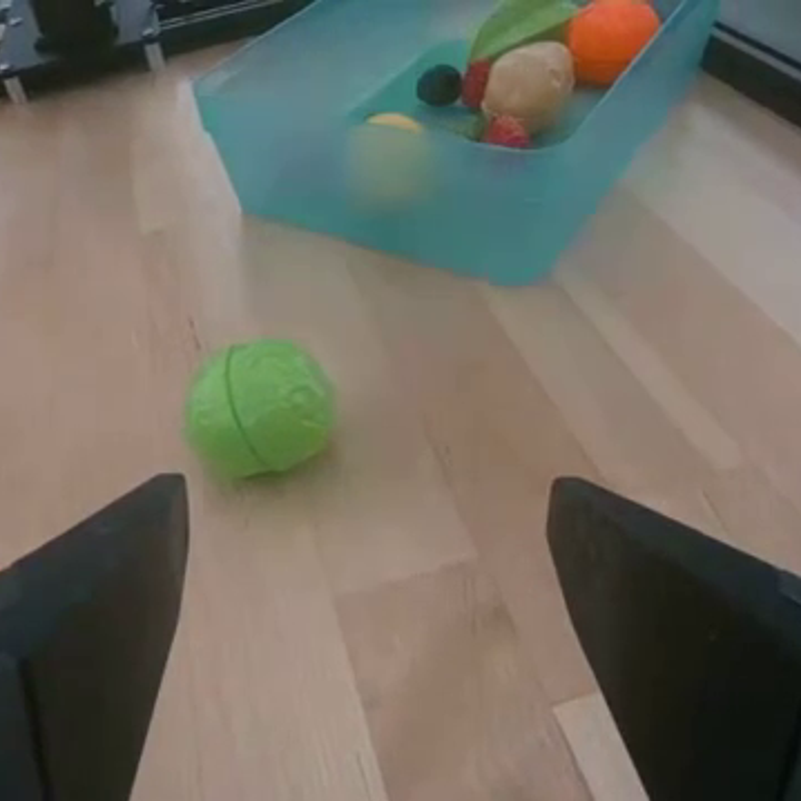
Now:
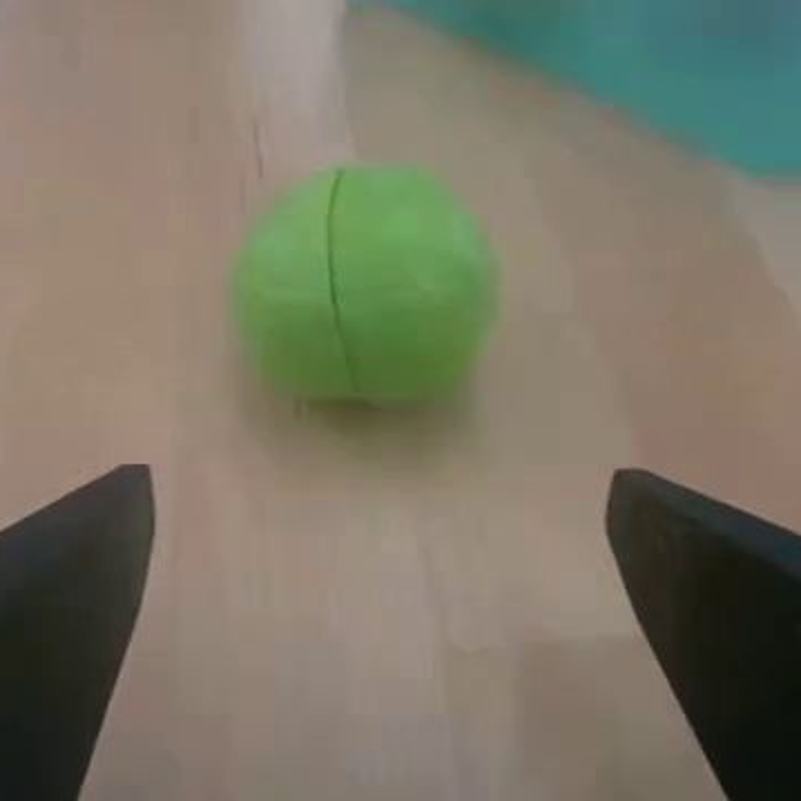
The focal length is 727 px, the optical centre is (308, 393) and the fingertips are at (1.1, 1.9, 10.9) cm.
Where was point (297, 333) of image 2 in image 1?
[220, 441]
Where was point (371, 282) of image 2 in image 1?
[255, 406]
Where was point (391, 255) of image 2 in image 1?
[263, 390]
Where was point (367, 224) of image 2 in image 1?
[248, 376]
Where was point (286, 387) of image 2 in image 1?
[222, 472]
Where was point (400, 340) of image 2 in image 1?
[281, 434]
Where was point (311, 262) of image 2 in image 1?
[221, 402]
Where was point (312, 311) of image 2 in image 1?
[226, 429]
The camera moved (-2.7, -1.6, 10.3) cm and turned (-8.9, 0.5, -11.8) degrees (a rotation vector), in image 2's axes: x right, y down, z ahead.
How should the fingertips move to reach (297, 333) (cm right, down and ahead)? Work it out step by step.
Match in image 1: (220, 441)
Lens distortion: small
Without the rotation = (220, 441) rotated by (8.9, -0.5, 11.8) degrees = (217, 309)
Shift in x = 217 - 297 = -80 px
Pixels from centre = 217 - 308 = -91 px
Depth = (focal length * move right - pixels from centre * move ahead) / shift = (727 * (-2.7) - (-91) * 10.3) / (-80) = (-1962.9 - (-937.3)) / (-80) = -1025.6 / (-80) = 12.8 cm
Right of the camera = (x - centre x) * depth / focal length = (297 - 308) * 12.8 / 727 = -0.2 cm
Down from the camera = (y - centre y) * depth / focal length = (333 - 393) * 12.8 / 727 = -1.1 cm
From the fingertips = (right, down, depth) - fingertips = (-0.2, -1.1, 12.8) - (1.1, 1.9, 10.9) = (-1.3, -3.0, 1.9) cm
If I closed now, would that point be between the fingertips? no
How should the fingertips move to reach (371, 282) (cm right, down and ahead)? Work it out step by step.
Match in image 1: (255, 406)
Lens distortion: small
Without the rotation = (255, 406) rotated by (8.9, -0.5, 11.8) degrees = (258, 281)
Shift in x = 258 - 371 = -113 px
Pixels from centre = 258 - 308 = -50 px
Depth = (focal length * move right - pixels from centre * move ahead) / shift = (727 * (-2.7) - (-50) * 10.3) / (-113) = (-1962.9 - (-515)) / (-113) = -1447.9 / (-113) = 12.8 cm
Right of the camera = (x - centre x) * depth / focal length = (371 - 308) * 12.8 / 727 = 1.1 cm
Down from the camera = (y - centre y) * depth / focal length = (282 - 393) * 12.8 / 727 = -2.0 cm
From the fingertips = (right, down, depth) - fingertips = (1.1, -2.0, 12.8) - (1.1, 1.9, 10.9) = (0.0, -3.9, 1.9) cm
If I closed now, would that point be between the fingertips? no
